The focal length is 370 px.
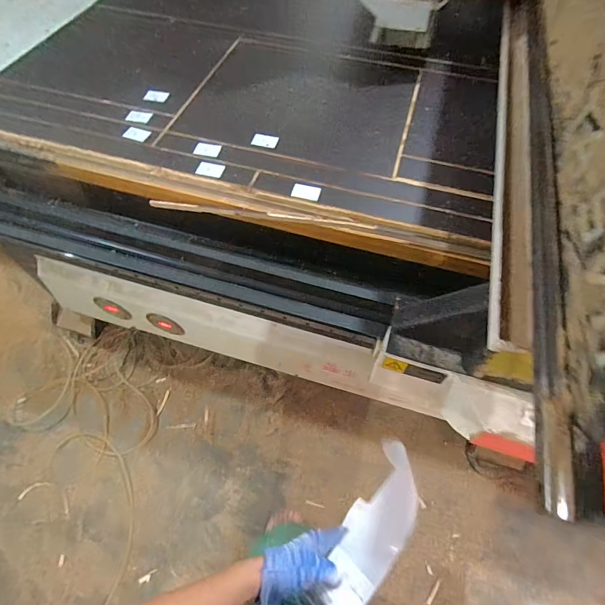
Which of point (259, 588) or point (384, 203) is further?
point (384, 203)

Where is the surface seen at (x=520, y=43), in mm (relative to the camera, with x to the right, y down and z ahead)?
(497, -591, 842)

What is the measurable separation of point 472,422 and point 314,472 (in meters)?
0.67

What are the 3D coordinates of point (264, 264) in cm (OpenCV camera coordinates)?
(-9.8, -9.8, 94.4)

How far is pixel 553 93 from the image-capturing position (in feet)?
2.03

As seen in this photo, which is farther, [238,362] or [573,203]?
[238,362]

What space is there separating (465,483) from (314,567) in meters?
0.94

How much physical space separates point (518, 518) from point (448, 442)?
274 millimetres

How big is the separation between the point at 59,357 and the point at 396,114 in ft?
5.08

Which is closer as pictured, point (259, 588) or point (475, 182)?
point (259, 588)

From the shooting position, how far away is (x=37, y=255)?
48.10 inches

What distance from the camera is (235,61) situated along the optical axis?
1.10 m

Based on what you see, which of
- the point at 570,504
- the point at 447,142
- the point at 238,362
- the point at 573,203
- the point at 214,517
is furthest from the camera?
the point at 238,362

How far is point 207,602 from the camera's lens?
375 millimetres

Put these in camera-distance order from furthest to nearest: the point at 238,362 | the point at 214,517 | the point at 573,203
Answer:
1. the point at 238,362
2. the point at 214,517
3. the point at 573,203

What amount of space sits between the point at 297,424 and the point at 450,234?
860mm

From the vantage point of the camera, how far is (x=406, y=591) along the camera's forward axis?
106.9cm

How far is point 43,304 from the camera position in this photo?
1.69 m

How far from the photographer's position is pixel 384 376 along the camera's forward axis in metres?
0.81

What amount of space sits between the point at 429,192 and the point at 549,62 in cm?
29.3

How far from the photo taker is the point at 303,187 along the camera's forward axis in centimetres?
81.7

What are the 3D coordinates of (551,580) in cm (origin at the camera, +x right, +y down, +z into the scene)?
(69.8, 78.0, 103.4)

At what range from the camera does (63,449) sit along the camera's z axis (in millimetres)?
1276
